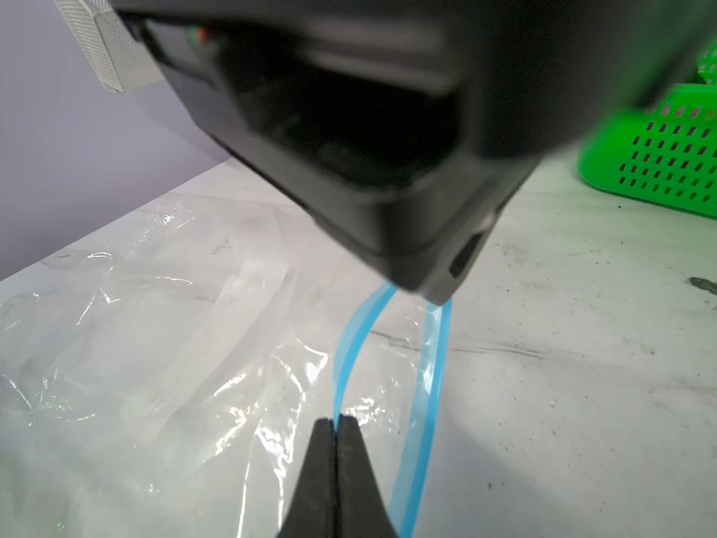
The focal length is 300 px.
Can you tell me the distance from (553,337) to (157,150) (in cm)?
50.6

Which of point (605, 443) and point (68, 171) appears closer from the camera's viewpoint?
point (605, 443)

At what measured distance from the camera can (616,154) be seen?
26.7cm

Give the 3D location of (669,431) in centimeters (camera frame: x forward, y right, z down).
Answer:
(17.1, 15.7, 7.7)

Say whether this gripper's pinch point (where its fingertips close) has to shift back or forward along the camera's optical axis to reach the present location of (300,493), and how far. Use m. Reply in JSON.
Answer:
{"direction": "back", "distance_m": 0.031}

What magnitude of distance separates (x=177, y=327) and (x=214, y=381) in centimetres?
6.7

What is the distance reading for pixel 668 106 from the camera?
0.229 m

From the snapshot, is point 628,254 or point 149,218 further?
point 149,218

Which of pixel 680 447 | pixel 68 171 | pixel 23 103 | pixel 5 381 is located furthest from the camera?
pixel 68 171

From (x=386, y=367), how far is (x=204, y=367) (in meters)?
0.131

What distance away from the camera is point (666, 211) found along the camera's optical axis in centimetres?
27.8

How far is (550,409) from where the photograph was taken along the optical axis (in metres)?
0.181

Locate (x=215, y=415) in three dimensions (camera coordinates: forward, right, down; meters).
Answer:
(0.190, -0.093, 0.088)

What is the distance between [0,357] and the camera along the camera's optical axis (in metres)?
0.233

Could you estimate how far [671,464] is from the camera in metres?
0.162

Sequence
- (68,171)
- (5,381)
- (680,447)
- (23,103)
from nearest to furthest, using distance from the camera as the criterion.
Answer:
(680,447), (5,381), (23,103), (68,171)

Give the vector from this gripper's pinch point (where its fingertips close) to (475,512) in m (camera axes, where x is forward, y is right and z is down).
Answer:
(0.058, 0.065, 0.061)

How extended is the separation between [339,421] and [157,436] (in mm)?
164

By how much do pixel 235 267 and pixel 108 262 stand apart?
157mm

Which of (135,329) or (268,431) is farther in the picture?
(135,329)

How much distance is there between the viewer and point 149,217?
1.176 feet

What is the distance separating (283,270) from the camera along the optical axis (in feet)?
0.892

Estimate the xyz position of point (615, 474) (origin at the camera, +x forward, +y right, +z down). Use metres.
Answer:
(0.160, 0.123, 0.093)

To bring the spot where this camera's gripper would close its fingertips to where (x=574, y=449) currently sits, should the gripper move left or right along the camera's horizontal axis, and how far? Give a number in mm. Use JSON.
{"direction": "right", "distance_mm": 119}

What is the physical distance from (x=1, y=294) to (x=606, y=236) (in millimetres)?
584

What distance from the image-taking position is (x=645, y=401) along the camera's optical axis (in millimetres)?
181

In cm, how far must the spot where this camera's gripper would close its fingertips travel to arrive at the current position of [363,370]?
11.0
